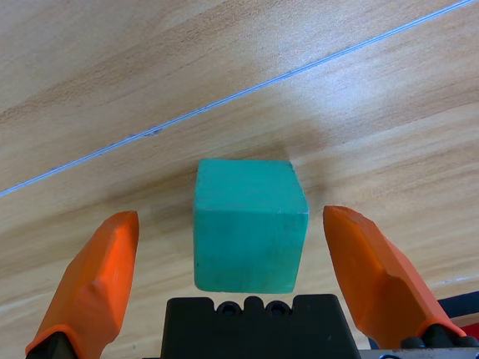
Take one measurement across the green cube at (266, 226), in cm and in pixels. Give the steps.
True span ≈ 3.9 cm
Edges: (194, 225), (307, 227)
Span in the image = √((307 − 194)² + (227 − 225)²) = 113 px
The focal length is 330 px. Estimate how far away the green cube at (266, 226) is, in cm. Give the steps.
Depth = focal length × true span ÷ span in the image = 330 × 3.9 ÷ 113 = 11.4 cm
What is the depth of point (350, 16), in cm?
11.3
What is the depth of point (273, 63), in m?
0.123
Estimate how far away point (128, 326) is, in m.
0.211
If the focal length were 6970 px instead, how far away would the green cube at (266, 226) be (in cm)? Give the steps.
Depth = focal length × true span ÷ span in the image = 6970 × 3.9 ÷ 113 = 240.6 cm
